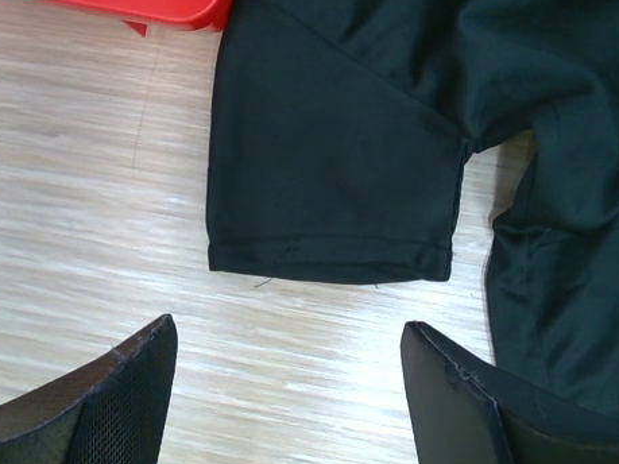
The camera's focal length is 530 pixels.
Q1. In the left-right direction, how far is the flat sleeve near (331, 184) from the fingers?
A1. About 0.8in to the right.

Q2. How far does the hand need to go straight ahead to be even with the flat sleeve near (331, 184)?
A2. 5.6in.

